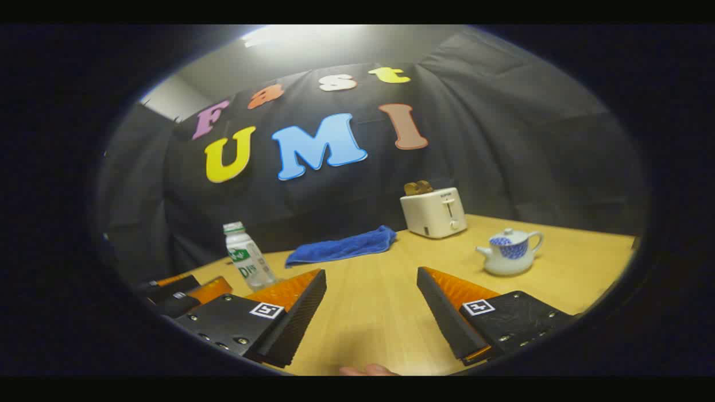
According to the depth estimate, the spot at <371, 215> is 25.5in from the camera.
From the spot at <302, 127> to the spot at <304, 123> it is 0.9in.
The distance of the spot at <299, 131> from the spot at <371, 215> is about 19.6in.
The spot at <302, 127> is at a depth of 26.0in.
